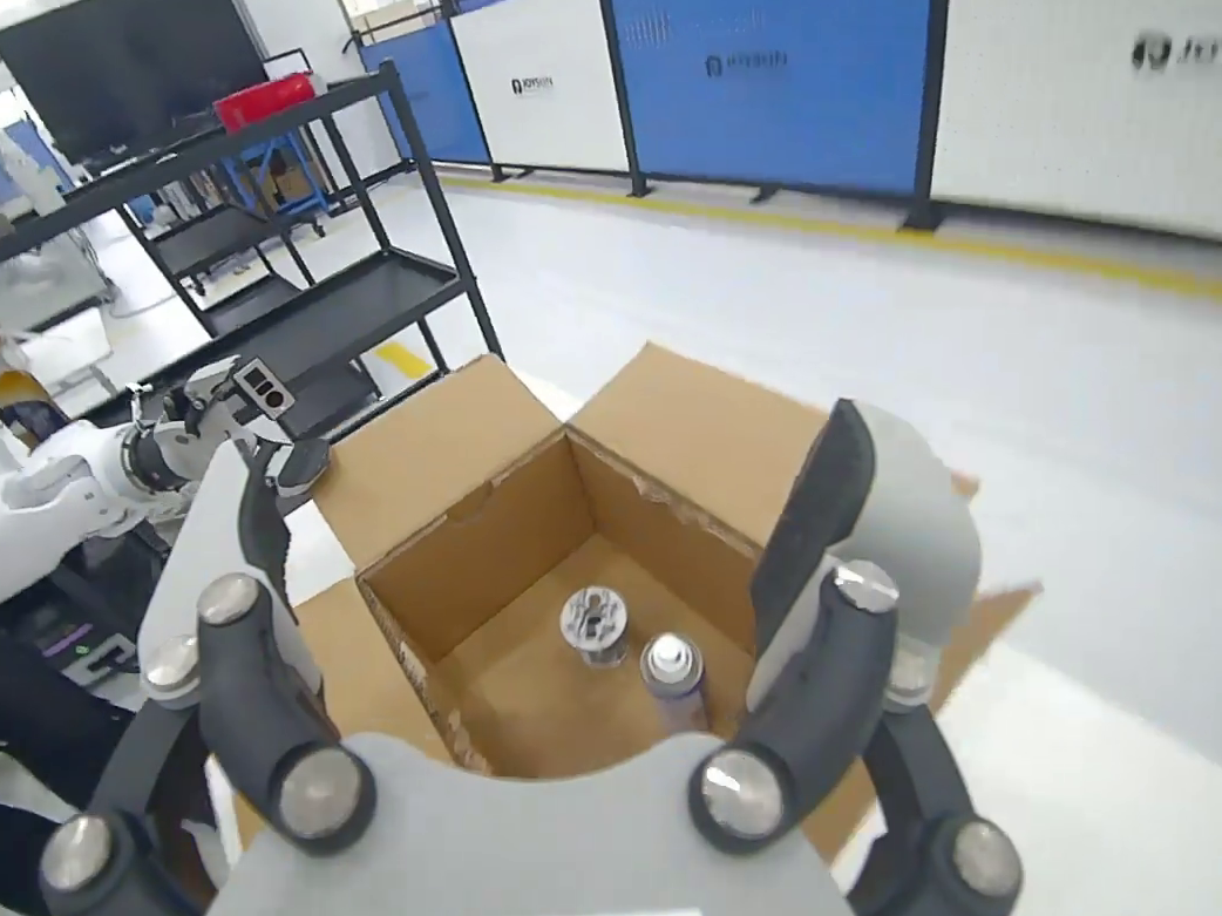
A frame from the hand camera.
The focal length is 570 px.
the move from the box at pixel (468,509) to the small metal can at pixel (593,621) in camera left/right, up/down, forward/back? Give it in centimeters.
10.9 to the right / 8.8 down / 2.2 back
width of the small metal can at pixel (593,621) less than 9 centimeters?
yes
